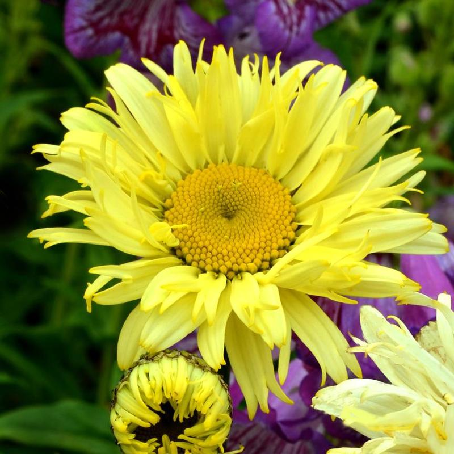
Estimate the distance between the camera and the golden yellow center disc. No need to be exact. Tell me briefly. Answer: It's 10 in away.
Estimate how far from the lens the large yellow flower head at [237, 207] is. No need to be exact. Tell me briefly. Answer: I'd say 10 in.
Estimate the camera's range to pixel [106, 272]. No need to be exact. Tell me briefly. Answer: Close to 9 in.
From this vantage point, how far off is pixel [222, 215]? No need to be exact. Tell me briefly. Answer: Approximately 10 in.
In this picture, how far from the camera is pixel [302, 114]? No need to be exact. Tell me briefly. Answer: Roughly 9 in from the viewpoint.
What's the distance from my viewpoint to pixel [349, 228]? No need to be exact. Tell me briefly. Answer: 9 in, roughly.
